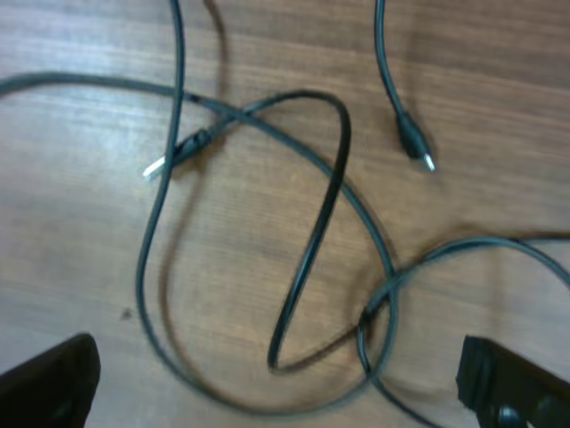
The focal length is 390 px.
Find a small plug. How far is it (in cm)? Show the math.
Position in the image: (413, 142)
Endpoints: (400, 114), (428, 171)
Size in pixels = sqrt((428 - 400)^2 + (171 - 114)^2) = 64 px
Real size: about 2.9 cm
Depth = focal length * real size / size in pixels = 390 * 2.9 / 64 = 17.7 cm
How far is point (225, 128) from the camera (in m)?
0.186
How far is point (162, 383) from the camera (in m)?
0.204
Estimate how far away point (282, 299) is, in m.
0.190
